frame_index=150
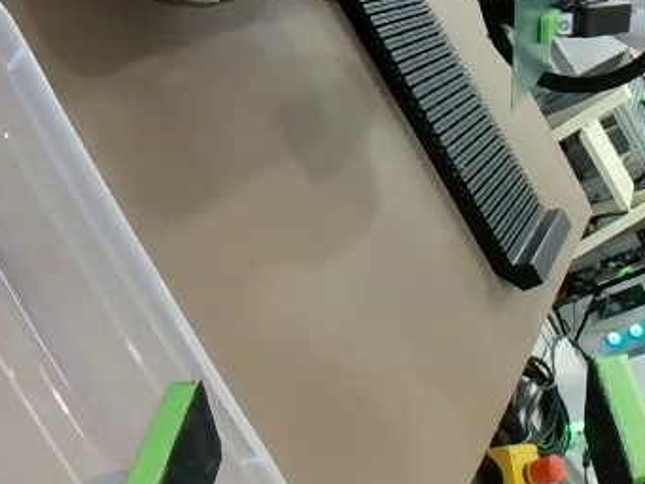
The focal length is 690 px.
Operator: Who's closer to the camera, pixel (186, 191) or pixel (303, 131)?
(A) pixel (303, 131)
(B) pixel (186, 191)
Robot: (B)
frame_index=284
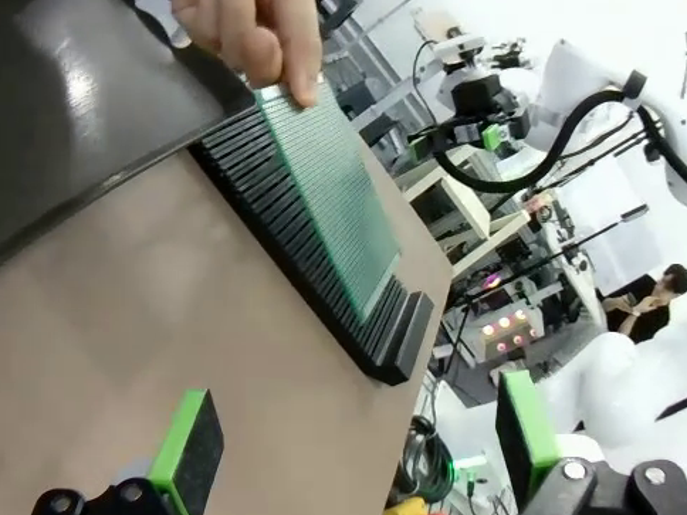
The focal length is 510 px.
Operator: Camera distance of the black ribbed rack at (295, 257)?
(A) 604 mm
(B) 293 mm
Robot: (A)
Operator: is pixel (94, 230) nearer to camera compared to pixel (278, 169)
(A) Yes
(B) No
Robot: (A)
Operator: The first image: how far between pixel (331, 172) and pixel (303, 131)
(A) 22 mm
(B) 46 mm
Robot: (B)
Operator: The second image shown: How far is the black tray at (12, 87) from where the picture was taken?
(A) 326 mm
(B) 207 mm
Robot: (A)
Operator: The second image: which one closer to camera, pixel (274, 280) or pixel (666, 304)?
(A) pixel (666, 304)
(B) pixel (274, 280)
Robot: (B)
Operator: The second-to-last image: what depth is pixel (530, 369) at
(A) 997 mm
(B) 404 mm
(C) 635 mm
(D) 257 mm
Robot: (A)
